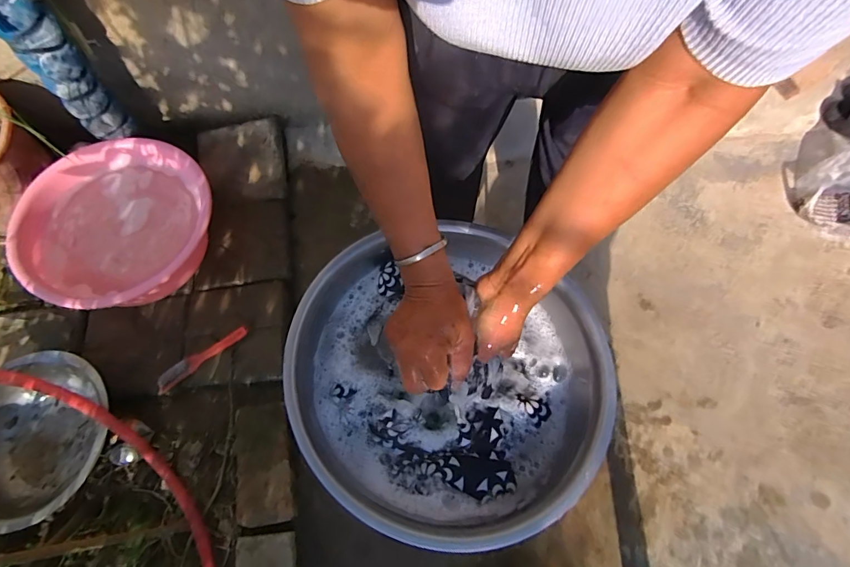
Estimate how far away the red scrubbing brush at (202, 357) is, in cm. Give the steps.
Opposite edges: (157, 389), (245, 326)
Real size across the view ≈ 25.3 cm
Size in pixels = √((245 − 157)² + (389 − 326)²) = 108 px
Focal length ≈ 430 px
Distance = focal length × real size ÷ size in pixels = 430 × 25.3 ÷ 108 = 100.7 cm
